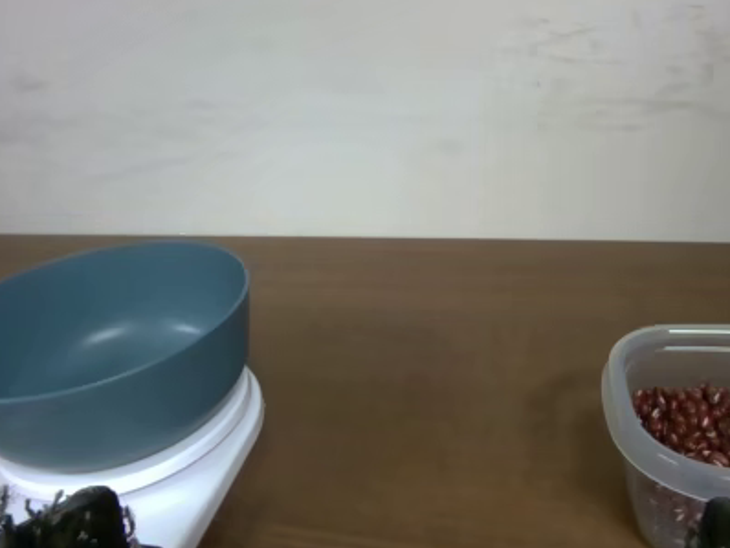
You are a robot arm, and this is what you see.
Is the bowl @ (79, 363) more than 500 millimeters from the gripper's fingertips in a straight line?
no

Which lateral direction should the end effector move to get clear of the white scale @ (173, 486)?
right

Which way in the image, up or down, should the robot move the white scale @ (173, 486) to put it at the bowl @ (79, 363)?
up

